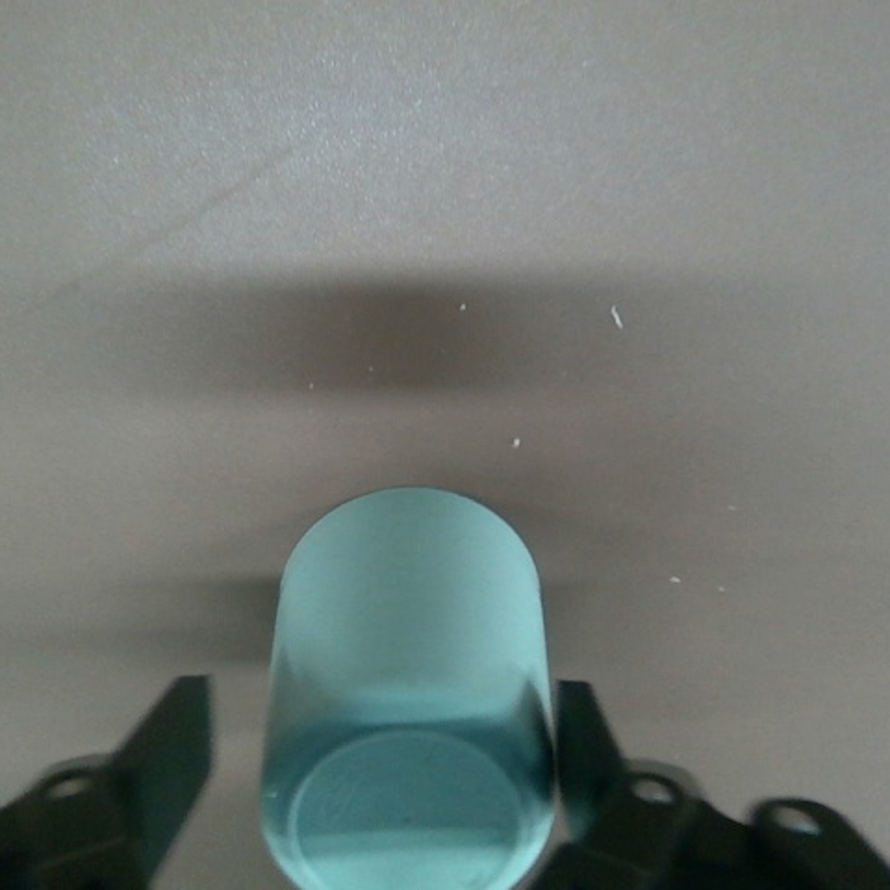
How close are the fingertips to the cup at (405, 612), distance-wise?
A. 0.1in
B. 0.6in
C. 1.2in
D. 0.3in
C
